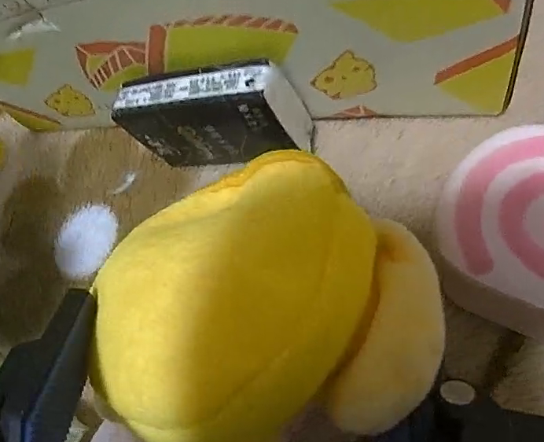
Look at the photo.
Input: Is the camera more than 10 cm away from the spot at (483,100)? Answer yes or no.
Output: Yes
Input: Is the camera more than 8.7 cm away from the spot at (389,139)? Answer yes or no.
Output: Yes
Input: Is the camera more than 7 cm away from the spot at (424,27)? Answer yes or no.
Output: Yes
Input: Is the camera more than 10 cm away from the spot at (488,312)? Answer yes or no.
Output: Yes
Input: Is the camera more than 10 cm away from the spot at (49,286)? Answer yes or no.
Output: Yes
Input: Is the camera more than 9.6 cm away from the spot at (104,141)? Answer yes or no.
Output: Yes
